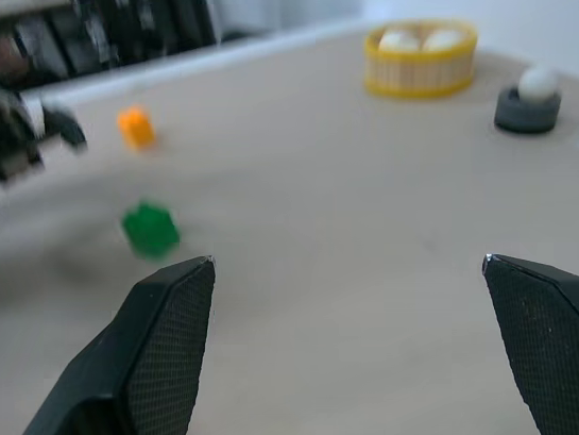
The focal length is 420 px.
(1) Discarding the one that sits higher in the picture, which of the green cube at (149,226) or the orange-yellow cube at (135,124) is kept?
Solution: the green cube
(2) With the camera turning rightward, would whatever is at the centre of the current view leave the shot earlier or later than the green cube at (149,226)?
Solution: later
